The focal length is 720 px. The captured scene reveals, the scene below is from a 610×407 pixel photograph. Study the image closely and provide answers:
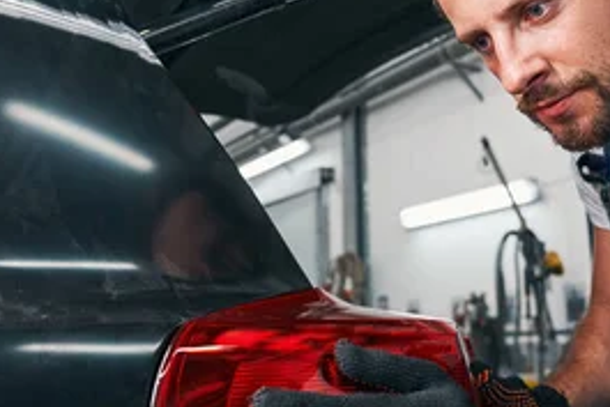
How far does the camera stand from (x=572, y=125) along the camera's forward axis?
1.12m

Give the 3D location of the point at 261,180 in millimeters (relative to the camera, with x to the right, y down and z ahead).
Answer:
(-509, -275, 8311)

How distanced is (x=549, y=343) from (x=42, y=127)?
412cm

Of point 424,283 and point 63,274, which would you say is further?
point 424,283

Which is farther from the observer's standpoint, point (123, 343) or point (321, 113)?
point (321, 113)

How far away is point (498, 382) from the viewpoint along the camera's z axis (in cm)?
115

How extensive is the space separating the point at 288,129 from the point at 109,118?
652 cm

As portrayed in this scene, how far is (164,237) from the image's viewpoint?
638 millimetres

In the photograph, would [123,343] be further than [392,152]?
No

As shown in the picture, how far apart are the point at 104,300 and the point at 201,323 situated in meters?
0.08

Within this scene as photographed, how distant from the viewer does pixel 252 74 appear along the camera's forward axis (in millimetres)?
1512

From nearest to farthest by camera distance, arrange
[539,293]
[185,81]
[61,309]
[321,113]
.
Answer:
[61,309]
[185,81]
[539,293]
[321,113]

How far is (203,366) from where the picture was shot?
0.59 metres

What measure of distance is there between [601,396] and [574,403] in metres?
0.08

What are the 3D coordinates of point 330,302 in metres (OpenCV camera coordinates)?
(0.03, 0.10, 0.75)

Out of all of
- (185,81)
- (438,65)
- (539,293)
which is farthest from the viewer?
(438,65)

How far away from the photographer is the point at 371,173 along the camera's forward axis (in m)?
6.49

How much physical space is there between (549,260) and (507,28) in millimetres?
3330

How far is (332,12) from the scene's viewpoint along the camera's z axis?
1.31 m

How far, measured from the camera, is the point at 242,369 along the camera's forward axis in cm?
61

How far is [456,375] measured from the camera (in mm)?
746

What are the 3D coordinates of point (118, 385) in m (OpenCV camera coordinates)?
(-0.14, 0.14, 0.56)

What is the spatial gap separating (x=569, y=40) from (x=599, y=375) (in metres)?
0.78
